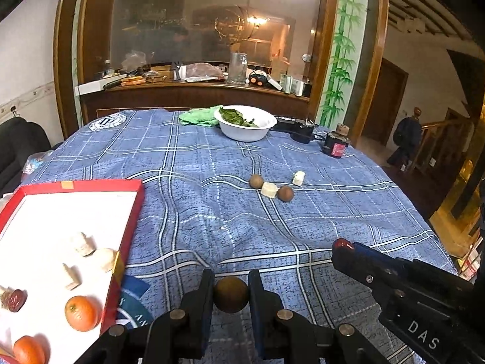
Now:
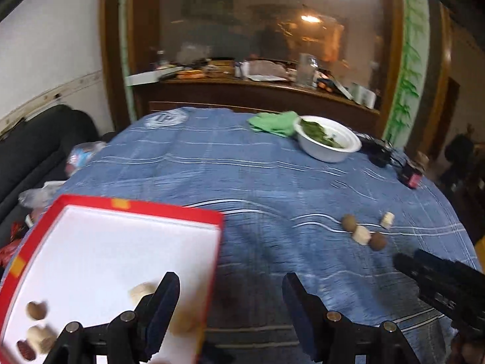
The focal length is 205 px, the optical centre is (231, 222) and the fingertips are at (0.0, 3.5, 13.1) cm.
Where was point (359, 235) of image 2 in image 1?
[266, 189]
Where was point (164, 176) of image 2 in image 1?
[101, 163]
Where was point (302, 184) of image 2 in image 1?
[217, 158]
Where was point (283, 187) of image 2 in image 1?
[199, 162]
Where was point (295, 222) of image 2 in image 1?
[204, 183]
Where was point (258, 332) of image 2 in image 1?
[164, 259]
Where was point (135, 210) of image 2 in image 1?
[78, 189]
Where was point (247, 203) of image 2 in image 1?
[164, 172]
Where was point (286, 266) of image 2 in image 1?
[190, 211]
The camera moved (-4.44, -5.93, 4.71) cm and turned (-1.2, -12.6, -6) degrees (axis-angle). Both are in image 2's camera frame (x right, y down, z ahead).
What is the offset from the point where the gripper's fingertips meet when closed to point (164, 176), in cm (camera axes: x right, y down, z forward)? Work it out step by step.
In image 1: (101, 163)
Lens distortion: too large to triangulate
Estimated depth ≈ 26.8 cm
Right of the camera ≈ -9.3 cm
Down from the camera ≈ -6.4 cm
From the fingertips = (right, down, depth) − fingertips = (-9.3, -6.4, 26.8) − (0.0, 3.5, 13.1) = (-9.3, -9.9, 13.7) cm
Would closing now pinch that exact spot? no
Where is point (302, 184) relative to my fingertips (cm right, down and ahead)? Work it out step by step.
In image 1: (217, 158)
Lens distortion: too large to triangulate
Estimated depth ≈ 29.6 cm
Right of the camera ≈ 11.0 cm
Down from the camera ≈ -5.8 cm
From the fingertips = (right, down, depth) − fingertips = (11.0, -5.8, 29.6) − (0.0, 3.5, 13.1) = (11.0, -9.3, 16.5) cm
Would closing now pinch that exact spot? no
